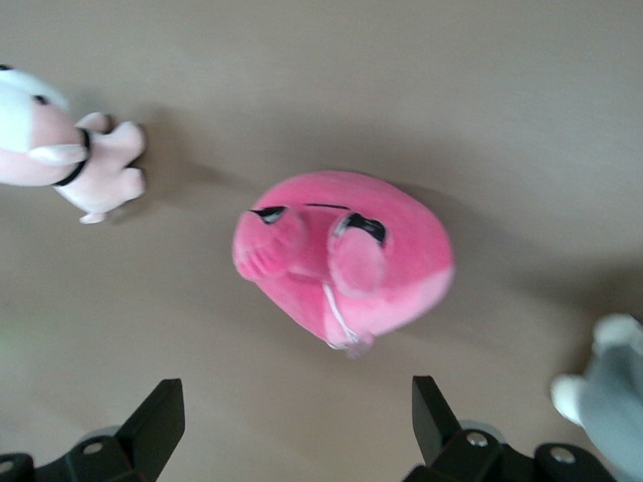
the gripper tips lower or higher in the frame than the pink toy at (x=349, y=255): Lower.
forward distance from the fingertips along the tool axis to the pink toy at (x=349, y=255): 6.7 centimetres.
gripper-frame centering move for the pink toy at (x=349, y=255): Right 2.6 centimetres, then up 4.5 centimetres.
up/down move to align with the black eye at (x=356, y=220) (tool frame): Up 6.4 centimetres.
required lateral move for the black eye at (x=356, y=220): Right.
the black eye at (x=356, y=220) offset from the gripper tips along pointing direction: 7.9 centimetres.
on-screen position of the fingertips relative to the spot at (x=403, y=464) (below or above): Above.
